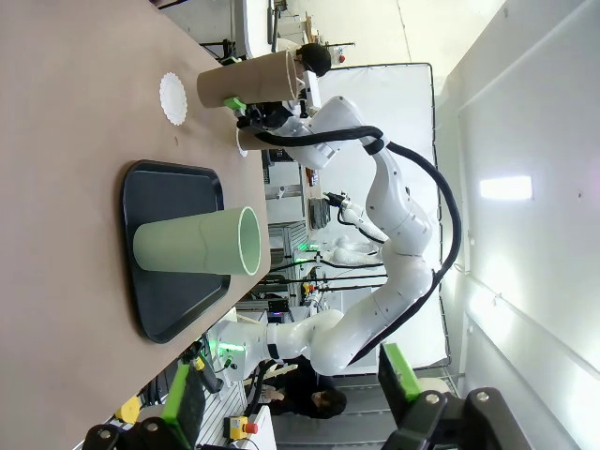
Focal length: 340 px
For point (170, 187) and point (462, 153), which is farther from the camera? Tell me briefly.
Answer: Point (462, 153) is farther.
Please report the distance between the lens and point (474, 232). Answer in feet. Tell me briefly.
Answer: Maybe 11.4 feet.
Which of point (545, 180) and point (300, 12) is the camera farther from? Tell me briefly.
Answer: The farther one is point (300, 12).
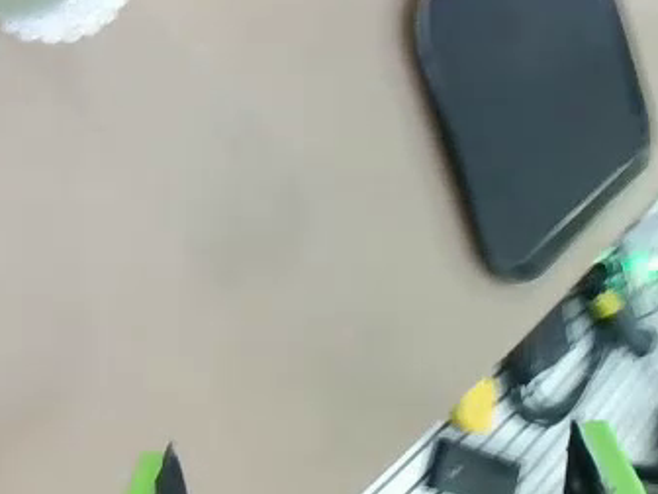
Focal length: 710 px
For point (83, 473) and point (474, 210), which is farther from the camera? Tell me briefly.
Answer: Point (474, 210) is farther.
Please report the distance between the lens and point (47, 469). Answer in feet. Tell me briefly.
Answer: Maybe 1.1 feet.
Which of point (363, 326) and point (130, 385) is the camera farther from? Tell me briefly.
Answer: The farther one is point (363, 326).
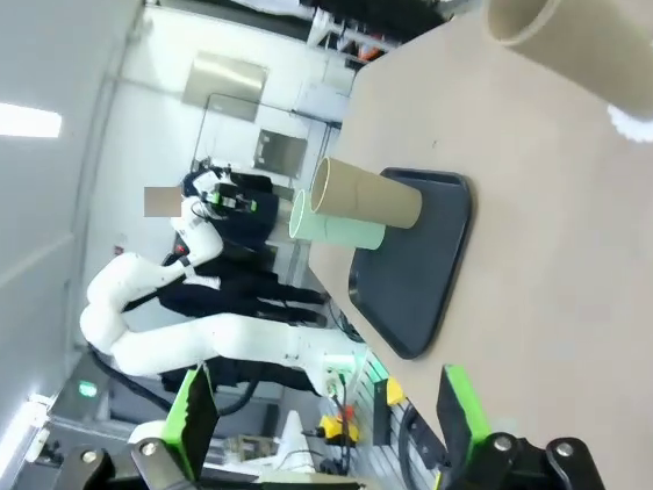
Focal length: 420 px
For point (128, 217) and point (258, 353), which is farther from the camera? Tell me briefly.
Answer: Point (128, 217) is farther.
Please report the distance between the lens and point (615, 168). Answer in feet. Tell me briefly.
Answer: Maybe 1.0 feet.
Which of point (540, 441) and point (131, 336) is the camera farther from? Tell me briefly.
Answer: The farther one is point (131, 336).
